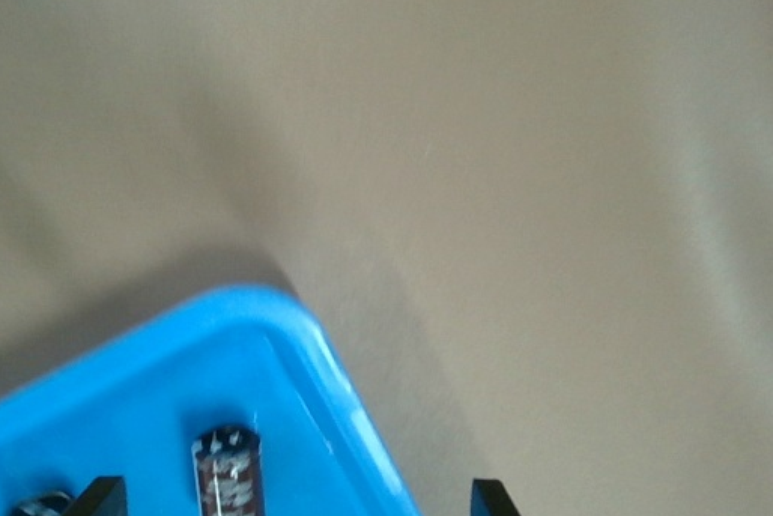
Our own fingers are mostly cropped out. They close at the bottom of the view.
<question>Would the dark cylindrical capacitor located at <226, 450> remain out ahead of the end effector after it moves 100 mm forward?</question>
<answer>No.</answer>
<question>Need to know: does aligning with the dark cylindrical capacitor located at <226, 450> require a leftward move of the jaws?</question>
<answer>Yes.</answer>
